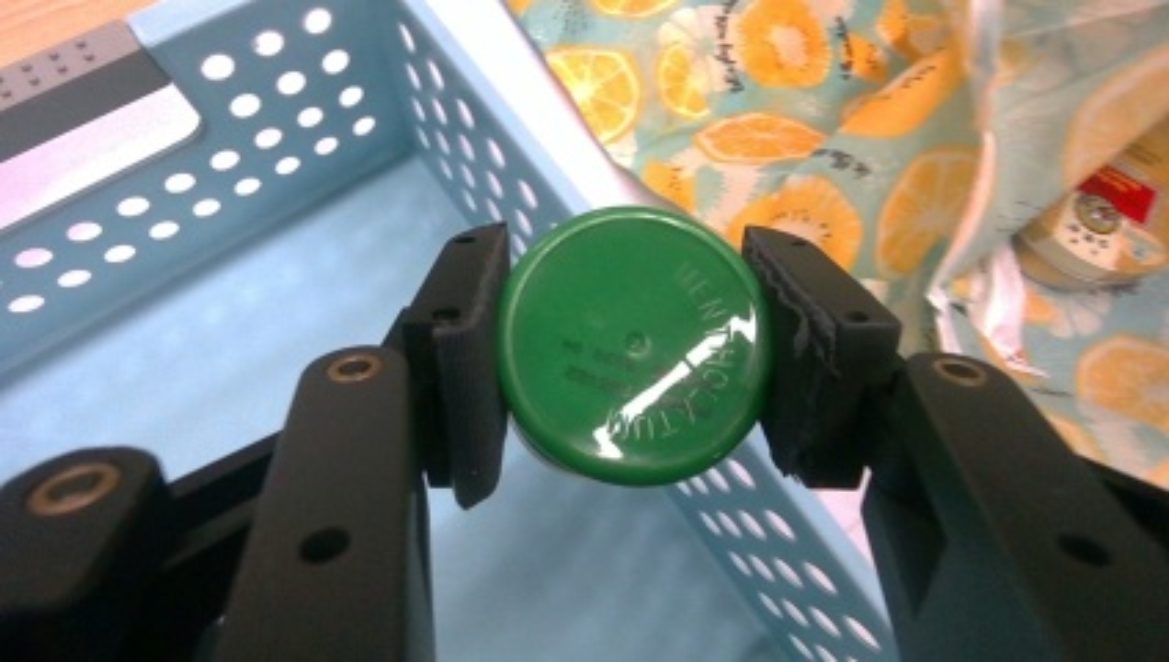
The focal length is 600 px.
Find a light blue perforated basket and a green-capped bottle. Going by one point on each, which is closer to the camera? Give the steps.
Light blue perforated basket: at (315, 125), depth ~ 19.9 cm
Green-capped bottle: at (629, 343), depth ~ 7.9 cm
Compare the depths: 7.9 < 19.9
Closer to the camera: green-capped bottle
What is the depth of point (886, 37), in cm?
27.0
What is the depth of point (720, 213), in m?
0.209
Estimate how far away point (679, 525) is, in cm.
20.6
